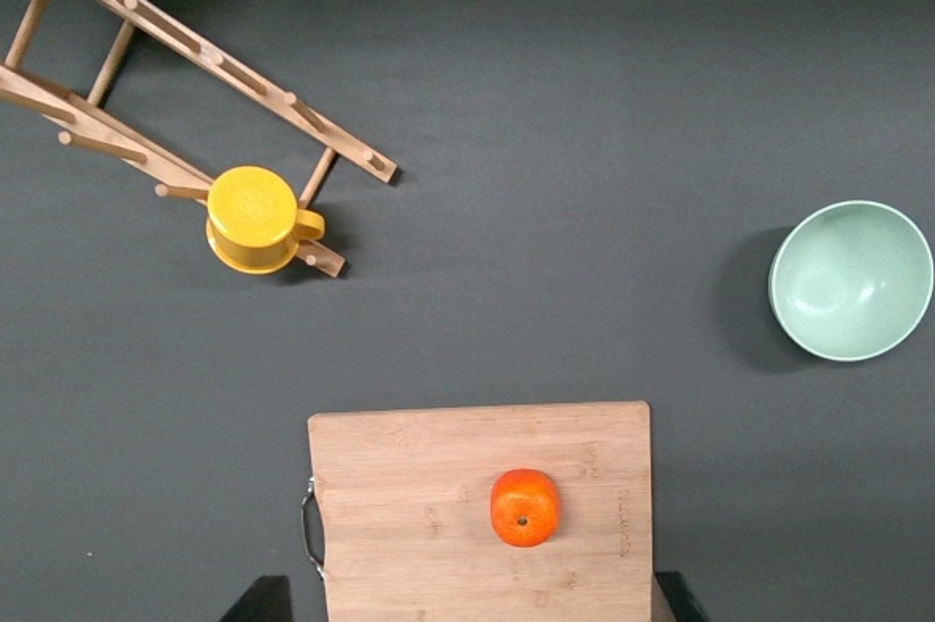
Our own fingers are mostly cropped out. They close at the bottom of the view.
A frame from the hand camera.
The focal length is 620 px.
By how much should the gripper move forward to bring its tips level with the orange seen at (524, 494)? (Unit: centimetres) Format: JSON
Answer: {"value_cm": 37.2}
Find the left/right offset of the orange seen at (524, 494) relative to the tips of the gripper. (Unit: centimetres) Format: JSON Use signs: + is right.
Answer: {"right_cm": 2.0}
